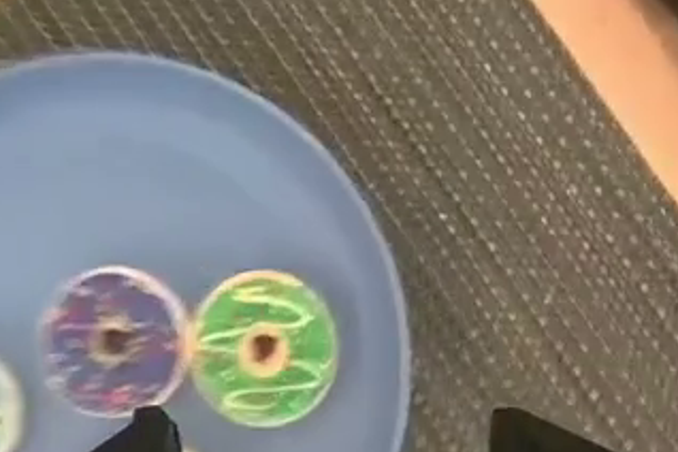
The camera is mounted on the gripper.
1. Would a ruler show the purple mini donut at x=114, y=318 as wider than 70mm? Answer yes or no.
no
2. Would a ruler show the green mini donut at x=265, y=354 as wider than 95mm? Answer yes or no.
no
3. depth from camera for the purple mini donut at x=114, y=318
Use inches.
about 8.4in
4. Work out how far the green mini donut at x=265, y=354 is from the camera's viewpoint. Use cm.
about 21.3cm
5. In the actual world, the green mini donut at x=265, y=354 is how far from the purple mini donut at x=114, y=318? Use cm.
about 4.7cm
